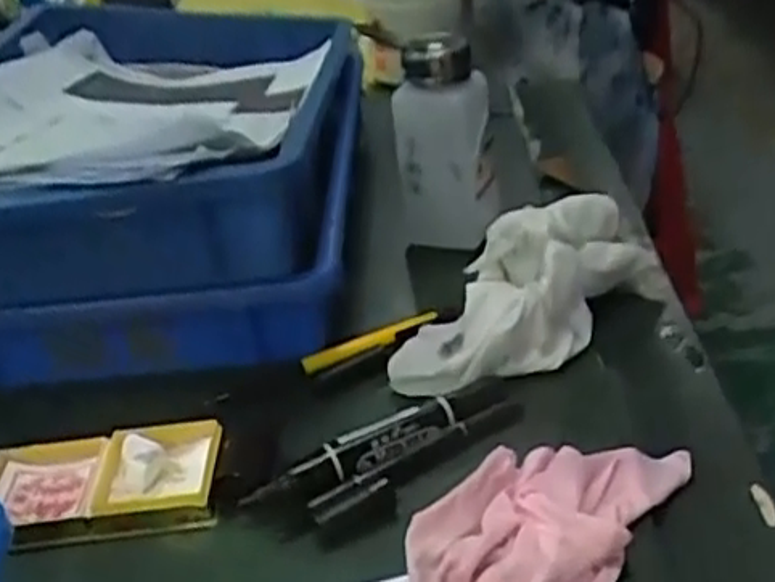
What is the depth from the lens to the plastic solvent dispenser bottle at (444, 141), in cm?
56.6
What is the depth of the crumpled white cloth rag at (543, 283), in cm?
51.1
